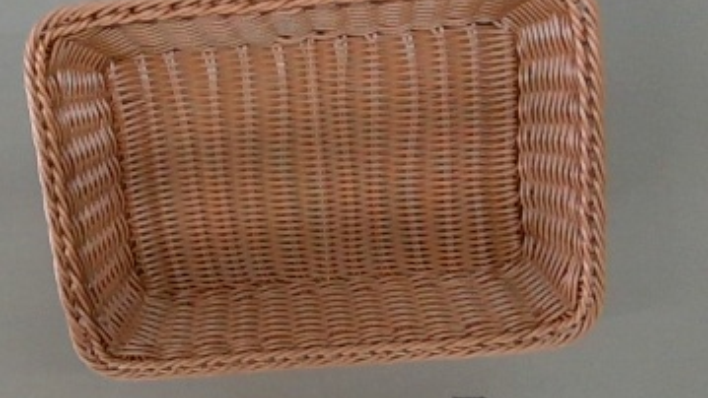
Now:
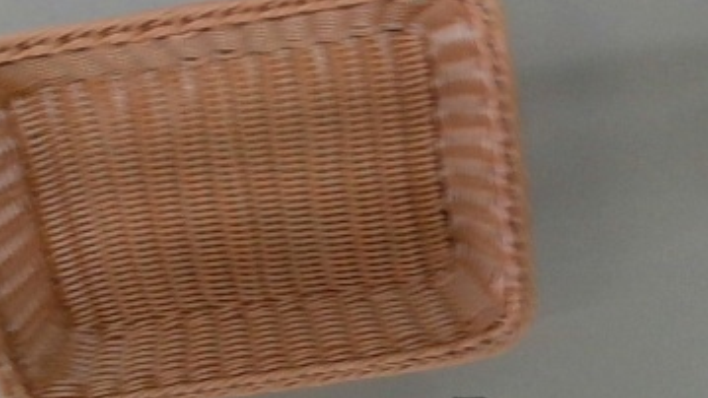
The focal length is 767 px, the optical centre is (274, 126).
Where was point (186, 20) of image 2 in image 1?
out of view
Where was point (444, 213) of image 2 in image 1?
[518, 206]
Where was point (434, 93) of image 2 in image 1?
[519, 88]
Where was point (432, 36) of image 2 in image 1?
[523, 32]
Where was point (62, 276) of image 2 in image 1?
[139, 240]
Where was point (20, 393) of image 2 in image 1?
[96, 348]
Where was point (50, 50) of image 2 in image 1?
[157, 16]
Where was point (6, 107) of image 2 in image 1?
[105, 70]
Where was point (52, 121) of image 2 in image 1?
[144, 87]
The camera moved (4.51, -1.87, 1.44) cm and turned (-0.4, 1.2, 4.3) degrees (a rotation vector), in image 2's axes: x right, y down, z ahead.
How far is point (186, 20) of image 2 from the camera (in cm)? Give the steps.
Same point in image 1: out of view, so can't triangulate
Depth by eye ~ 43.3 cm
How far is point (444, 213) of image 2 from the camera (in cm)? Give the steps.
Same point in image 1: (518, 206)
Lens distortion: small
With the camera's turn undone = (518, 206) rotated by (0.4, -1.2, -4.3) degrees = (505, 182)
Disparity in x = 505 - 444 = 61 px
Pixels from centre = 505 - 274 = 231 px
Depth = (focal length * move right - pixels from centre * move ahead) / disparity = (767 * 4.51 - 231 * 1.44) / 61 = (3459.17 - 332.64) / 61 = 3126.53 / 61 = 51.3 cm
